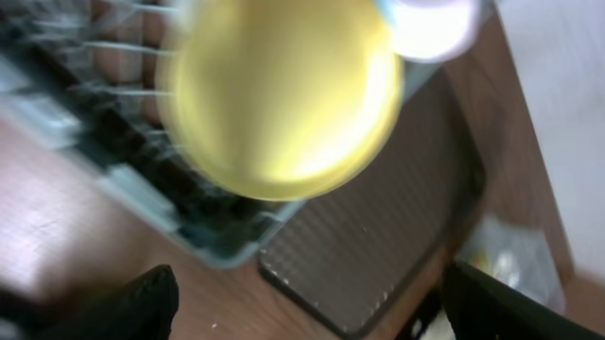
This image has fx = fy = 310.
the yellow plate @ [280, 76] lateral side relative to the gripper = Left
the yellow plate forward offset from the fingertips along the gripper's axis = 18.9 centimetres
the yellow plate vertical misalignment, end effector frame = 3.1 centimetres up
